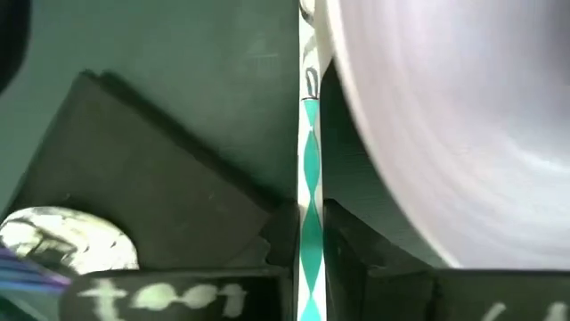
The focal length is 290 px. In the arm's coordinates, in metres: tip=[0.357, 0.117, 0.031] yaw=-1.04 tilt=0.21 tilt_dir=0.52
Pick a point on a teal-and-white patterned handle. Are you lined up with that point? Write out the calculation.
Teal-and-white patterned handle: pixel (310, 193)
Going straight down, the gripper lands at: (308, 194)
Offset right in the picture: about -0.002 m
Offset up in the picture: about 0.012 m
Picture right, in the arm's axes = (cos(yaw), sin(yaw)) = (cos(-1.04), sin(-1.04)) = (0.506, -0.862)
Picture up, in the arm's axes = (-sin(yaw), cos(yaw)) = (0.862, 0.506)
Move = offset right * picture right + offset up * picture up = -0.002 * (0.506, -0.862) + 0.012 * (0.862, 0.506) = (0.009, 0.008) m
New position = tip + move = (0.357, 0.117) + (0.009, 0.008) = (0.366, 0.125) m
Length of the move = sqrt(0.009^2 + 0.008^2) = 0.012 m
Lined up (within 0.02 m)? 0.012 < 0.02, so yes
